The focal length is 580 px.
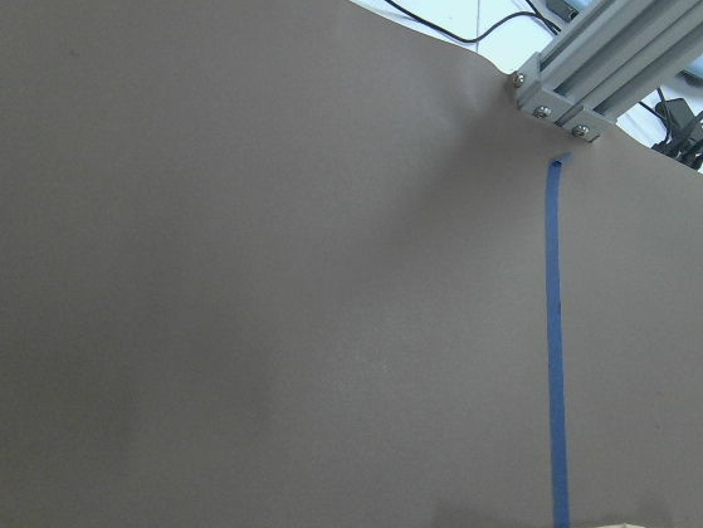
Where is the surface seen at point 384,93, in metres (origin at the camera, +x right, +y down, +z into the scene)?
(0.019, -0.101, 0.347)

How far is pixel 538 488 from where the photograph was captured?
0.284m

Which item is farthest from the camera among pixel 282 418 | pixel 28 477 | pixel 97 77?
pixel 97 77

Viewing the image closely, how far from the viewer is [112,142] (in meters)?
0.263

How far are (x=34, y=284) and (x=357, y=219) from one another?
150 millimetres

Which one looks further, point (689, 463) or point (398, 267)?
point (689, 463)

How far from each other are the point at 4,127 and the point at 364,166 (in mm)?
169

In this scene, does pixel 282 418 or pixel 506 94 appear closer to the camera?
pixel 282 418

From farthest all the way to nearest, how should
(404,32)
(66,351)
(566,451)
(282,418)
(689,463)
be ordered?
(404,32) > (689,463) > (566,451) > (282,418) > (66,351)

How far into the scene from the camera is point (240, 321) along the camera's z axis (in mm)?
255

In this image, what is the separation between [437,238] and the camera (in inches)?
12.59

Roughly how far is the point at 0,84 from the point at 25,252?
7.9 centimetres

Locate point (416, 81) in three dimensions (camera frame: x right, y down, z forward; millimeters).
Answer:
(40, -113, 362)

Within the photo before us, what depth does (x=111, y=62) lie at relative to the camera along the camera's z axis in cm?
27.9

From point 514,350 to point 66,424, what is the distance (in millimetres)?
216

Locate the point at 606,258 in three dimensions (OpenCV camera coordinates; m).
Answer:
(0.163, -0.004, 0.372)

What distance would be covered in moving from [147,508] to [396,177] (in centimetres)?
20.3

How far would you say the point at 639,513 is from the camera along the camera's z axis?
0.995 ft

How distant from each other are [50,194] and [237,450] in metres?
0.130

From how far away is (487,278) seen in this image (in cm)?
32.4

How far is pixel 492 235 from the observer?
0.338 m

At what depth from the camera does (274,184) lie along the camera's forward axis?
29.0 cm

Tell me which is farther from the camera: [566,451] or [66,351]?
[566,451]
